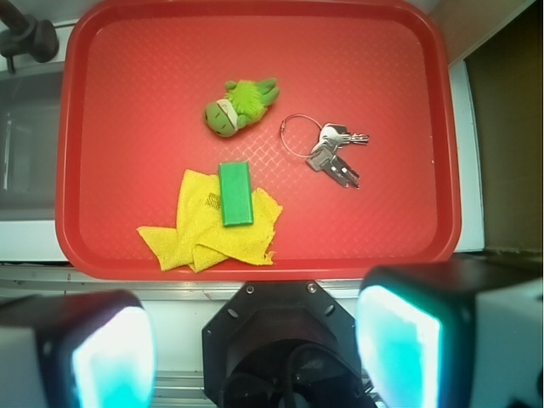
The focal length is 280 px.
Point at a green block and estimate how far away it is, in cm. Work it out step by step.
Position in the image: (235, 193)
Edges: (233, 163), (238, 225)
Size in the image = sqrt((238 - 233)^2 + (225 - 163)^2) = 62 px
Real size ≈ 5.9 cm
Distance = focal length * real size / size in the image = 280 * 5.9 / 62 = 26.6 cm
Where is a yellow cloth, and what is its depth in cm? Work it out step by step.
Position in the image: (208, 223)
Edges: (199, 271), (218, 177)
Size in the image = sqrt((218 - 199)^2 + (271 - 177)^2) = 96 px
Real size ≈ 9.2 cm
Distance = focal length * real size / size in the image = 280 * 9.2 / 96 = 26.8 cm
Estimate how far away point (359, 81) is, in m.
0.296
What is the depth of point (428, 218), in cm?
28.8
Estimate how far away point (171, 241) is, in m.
0.269
